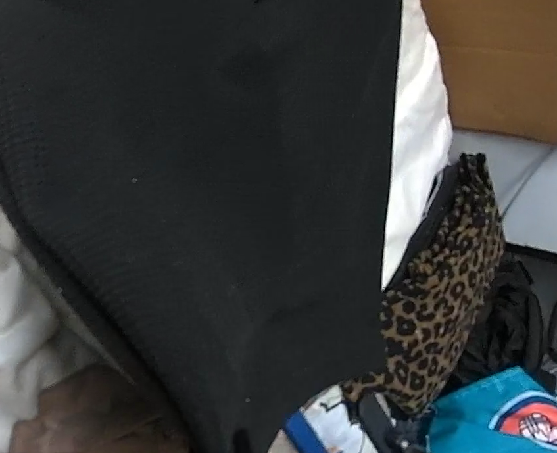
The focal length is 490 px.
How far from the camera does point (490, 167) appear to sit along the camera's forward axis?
60.3 centimetres

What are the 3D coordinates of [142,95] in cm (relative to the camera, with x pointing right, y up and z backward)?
(-5.4, 5.6, -19.5)

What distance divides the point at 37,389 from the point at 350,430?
0.343 meters

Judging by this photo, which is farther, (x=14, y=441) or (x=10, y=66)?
(x=14, y=441)

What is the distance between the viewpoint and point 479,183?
20.37 inches

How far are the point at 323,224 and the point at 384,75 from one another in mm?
131

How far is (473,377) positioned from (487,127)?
13.68 inches

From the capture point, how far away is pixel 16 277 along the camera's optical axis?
0.159 metres

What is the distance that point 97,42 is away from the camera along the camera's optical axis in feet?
0.566

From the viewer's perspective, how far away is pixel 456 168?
54.6 cm

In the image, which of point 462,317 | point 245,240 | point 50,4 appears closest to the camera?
point 50,4

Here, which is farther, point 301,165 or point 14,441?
point 301,165

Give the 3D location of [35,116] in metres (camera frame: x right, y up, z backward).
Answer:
(-0.071, 0.037, -0.134)

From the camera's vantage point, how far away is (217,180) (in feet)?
0.795

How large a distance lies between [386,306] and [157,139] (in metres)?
0.291

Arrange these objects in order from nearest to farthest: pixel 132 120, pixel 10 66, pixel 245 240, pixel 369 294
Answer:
1. pixel 10 66
2. pixel 132 120
3. pixel 245 240
4. pixel 369 294

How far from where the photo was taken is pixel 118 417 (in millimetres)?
195

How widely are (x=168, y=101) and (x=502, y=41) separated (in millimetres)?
434

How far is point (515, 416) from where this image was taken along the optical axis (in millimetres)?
565

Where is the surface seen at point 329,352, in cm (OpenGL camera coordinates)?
(3.6, -8.4, -32.6)

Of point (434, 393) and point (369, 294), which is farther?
point (434, 393)

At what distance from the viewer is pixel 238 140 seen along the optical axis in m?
0.255

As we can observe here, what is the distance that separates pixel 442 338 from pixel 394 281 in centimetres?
8.9
